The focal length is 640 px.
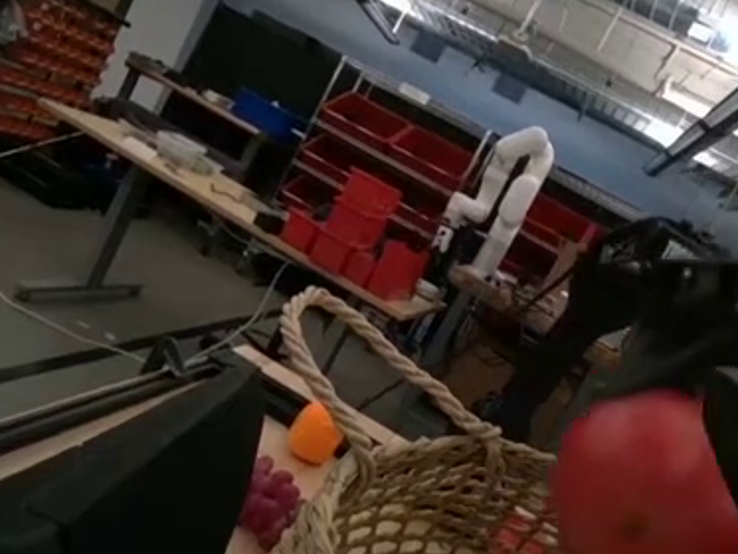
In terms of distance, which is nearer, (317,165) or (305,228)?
(305,228)

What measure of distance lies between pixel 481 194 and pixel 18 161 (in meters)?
3.531

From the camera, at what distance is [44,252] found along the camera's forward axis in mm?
3704

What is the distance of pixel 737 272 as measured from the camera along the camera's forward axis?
0.299 metres

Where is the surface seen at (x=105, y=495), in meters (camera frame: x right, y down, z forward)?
(-0.026, 0.022, 0.067)

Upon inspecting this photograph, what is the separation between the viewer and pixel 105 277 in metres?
3.718

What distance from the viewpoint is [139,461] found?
0.241 feet

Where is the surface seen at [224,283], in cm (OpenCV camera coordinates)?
(-100.3, 5.2, 465.9)

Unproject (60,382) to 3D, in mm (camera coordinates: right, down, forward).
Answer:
(-1166, 406, 2557)

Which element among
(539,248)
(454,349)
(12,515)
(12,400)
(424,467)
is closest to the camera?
(12,515)

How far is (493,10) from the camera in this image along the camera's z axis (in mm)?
4565

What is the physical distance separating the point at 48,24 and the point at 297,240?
3.346 meters

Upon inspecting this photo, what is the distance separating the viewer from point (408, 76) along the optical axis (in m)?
5.261

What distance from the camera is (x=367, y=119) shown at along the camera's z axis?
4698 millimetres

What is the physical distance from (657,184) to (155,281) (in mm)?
3796

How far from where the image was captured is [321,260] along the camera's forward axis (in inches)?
95.34

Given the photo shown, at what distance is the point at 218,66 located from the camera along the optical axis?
17.205 feet

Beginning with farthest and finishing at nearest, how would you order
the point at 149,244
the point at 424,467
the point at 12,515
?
the point at 149,244 → the point at 424,467 → the point at 12,515

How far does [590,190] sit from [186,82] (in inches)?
127.48

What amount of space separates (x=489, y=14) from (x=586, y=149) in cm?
130.3

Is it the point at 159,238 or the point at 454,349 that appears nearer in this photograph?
the point at 454,349

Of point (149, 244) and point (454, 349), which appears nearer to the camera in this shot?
point (454, 349)

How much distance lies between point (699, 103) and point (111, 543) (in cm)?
496.2
